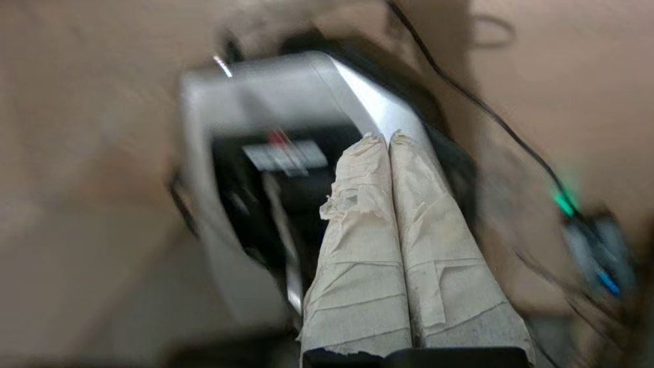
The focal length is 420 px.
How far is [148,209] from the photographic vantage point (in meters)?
1.215

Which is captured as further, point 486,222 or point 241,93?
point 486,222

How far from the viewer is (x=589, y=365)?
1.050m

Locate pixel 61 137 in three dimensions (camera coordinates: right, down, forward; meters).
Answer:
(-0.718, -0.126, 1.166)

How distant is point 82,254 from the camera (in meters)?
1.137

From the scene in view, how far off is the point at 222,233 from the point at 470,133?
0.528 meters

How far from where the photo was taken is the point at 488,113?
0.794 metres

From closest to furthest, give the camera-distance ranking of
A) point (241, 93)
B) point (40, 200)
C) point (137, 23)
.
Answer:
point (241, 93) → point (137, 23) → point (40, 200)

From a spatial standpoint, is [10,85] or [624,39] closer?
[624,39]

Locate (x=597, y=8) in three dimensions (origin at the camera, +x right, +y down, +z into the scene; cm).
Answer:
(44.3, -28.8, 64.8)

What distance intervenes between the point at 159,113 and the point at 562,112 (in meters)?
0.886

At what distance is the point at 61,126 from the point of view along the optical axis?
114.1 centimetres

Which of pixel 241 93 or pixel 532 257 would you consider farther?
pixel 532 257

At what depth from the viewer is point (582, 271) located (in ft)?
2.856

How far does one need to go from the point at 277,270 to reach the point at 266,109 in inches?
13.86

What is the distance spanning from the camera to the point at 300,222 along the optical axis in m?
0.786

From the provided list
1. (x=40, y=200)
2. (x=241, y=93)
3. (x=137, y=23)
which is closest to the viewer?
(x=241, y=93)

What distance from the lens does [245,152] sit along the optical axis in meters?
0.705

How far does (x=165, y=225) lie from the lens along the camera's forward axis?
3.760 feet

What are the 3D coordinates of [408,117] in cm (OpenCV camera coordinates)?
(11.5, -9.4, 58.6)

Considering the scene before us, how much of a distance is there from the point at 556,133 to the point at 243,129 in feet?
1.916

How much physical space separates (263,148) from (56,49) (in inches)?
26.16

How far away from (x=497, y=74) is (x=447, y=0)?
6.44 inches
